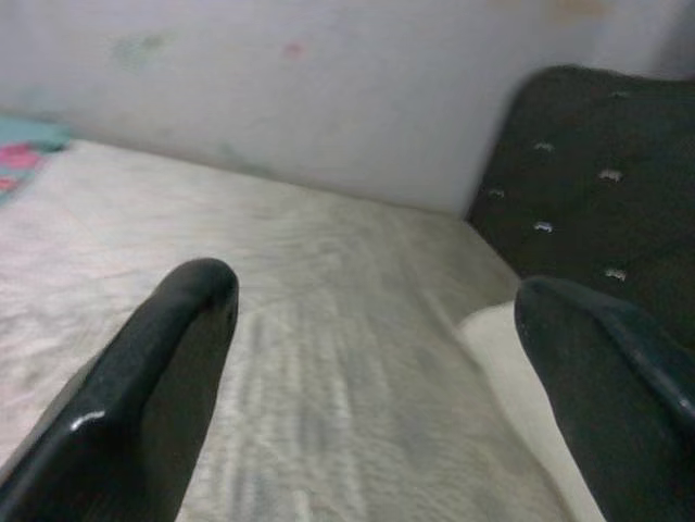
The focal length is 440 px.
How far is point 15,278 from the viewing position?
2.253ft

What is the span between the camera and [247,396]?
600 millimetres

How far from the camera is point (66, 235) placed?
32.51 inches

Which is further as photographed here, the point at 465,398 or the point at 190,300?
the point at 465,398

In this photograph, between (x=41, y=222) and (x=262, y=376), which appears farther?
(x=41, y=222)

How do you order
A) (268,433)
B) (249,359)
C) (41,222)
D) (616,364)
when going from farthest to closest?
(41,222)
(249,359)
(268,433)
(616,364)

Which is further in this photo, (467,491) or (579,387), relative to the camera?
(467,491)

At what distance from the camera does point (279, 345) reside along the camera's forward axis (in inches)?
27.99

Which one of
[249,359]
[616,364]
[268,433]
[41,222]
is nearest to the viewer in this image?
[616,364]

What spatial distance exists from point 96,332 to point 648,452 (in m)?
0.704

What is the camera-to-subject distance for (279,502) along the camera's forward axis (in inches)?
18.94

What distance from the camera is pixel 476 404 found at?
72.5 cm

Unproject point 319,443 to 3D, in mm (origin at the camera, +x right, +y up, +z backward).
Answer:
(-42, -236, -566)

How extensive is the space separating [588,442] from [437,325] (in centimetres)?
84.2

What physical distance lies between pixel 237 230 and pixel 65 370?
524 mm

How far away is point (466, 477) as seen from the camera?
0.584 meters

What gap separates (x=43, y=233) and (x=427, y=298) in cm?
77.0

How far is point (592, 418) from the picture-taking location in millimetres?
76

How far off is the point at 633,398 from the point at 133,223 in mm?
1004

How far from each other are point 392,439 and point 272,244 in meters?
0.548

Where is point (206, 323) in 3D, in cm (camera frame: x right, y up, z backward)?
(-2.7, -1.2, -8.0)

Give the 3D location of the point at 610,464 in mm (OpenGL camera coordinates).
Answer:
(42, -33, -71)

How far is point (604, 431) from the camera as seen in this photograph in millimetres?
73
